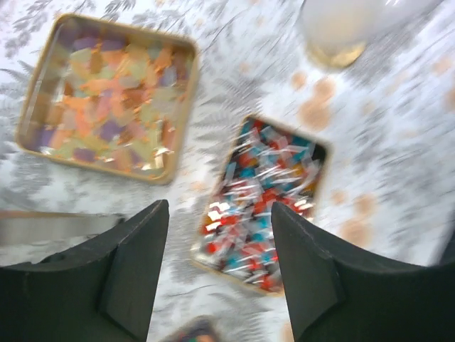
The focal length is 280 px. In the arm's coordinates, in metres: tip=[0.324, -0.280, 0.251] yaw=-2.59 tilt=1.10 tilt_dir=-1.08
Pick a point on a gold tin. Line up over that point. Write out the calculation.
Gold tin: at (46, 85)
Going straight down, the gripper lands at: (202, 224)
Gap right in the picture ≈ -0.205 m
Gap up in the picture ≈ 0.171 m
Picture right, in the arm's axes = (cos(yaw), sin(yaw)) = (cos(-2.59), sin(-2.59)) = (-0.852, -0.524)
Picture up, in the arm's axes = (-sin(yaw), cos(yaw)) = (0.524, -0.852)
Move = gap right × picture right + gap up × picture up = -0.205 × (-0.852, -0.524) + 0.171 × (0.524, -0.852) = (0.264, -0.038) m
Goal = tip + move = (0.324, -0.280) + (0.264, -0.038) = (0.588, -0.318) m
Distance to move = √(0.264² + (-0.038)²) = 0.267 m
Already lined up (within 0.02 m)? 0.267 ≥ 0.02, so no
